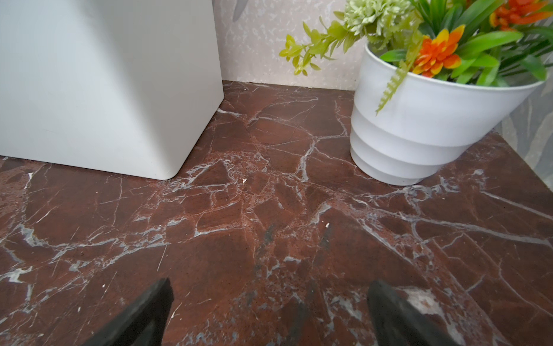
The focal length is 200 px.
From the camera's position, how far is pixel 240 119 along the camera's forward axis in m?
0.314

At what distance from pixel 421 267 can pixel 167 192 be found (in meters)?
0.256

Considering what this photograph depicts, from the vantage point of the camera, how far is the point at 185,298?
0.500 feet

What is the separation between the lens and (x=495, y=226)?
0.204 m

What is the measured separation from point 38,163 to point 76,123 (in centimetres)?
13.6

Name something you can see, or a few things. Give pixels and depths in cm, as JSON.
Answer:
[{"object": "flower pot", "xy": [420, 119], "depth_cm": 16.2}]

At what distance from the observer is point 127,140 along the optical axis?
185 millimetres

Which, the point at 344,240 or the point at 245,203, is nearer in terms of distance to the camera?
the point at 344,240

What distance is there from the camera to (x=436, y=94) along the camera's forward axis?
0.480ft

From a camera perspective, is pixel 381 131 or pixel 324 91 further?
pixel 324 91

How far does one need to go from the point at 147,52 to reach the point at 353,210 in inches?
9.37

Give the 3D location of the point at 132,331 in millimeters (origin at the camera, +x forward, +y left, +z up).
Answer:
(65, 49, -51)

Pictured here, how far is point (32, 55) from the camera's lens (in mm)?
137

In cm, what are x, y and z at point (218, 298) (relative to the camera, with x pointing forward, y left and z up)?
(15.3, 4.6, -9.2)

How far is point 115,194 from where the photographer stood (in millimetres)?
214

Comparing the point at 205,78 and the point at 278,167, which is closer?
the point at 278,167

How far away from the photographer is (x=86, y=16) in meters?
0.119

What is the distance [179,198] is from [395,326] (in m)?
0.206
